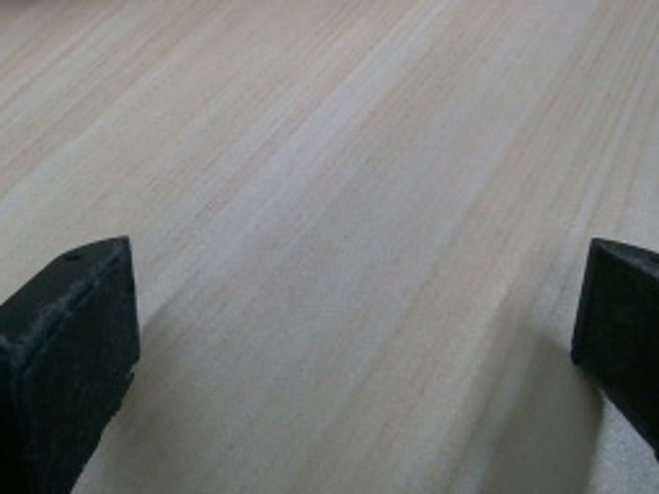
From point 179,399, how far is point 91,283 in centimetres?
3.6

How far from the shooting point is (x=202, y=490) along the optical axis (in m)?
0.09

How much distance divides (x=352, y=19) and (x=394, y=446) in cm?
10.5

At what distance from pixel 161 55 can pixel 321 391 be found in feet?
0.30

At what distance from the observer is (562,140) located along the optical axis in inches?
5.11

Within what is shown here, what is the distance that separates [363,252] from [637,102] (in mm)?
78

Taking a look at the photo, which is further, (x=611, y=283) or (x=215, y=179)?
(x=215, y=179)

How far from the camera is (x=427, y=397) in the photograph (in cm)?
10.3

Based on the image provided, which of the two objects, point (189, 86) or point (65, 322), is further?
point (189, 86)

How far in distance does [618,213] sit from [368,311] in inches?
2.32

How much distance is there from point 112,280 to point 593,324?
7.4 centimetres

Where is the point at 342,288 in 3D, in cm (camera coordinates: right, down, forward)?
(0.2, 0.8, 11.2)

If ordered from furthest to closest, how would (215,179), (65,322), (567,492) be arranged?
1. (215,179)
2. (567,492)
3. (65,322)

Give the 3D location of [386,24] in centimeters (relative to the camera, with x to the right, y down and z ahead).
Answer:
(1.5, -5.7, 14.4)

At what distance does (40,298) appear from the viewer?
0.07m

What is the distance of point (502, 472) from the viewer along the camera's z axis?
98 mm

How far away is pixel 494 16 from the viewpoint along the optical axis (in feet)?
0.48

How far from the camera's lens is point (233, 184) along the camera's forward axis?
12.1 centimetres

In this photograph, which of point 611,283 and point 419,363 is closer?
point 611,283

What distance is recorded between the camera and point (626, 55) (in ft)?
0.47

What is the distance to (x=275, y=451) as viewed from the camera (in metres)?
0.10

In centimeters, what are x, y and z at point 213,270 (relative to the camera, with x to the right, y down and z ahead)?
(-2.3, 0.5, 11.2)

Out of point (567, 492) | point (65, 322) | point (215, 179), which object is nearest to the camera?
point (65, 322)
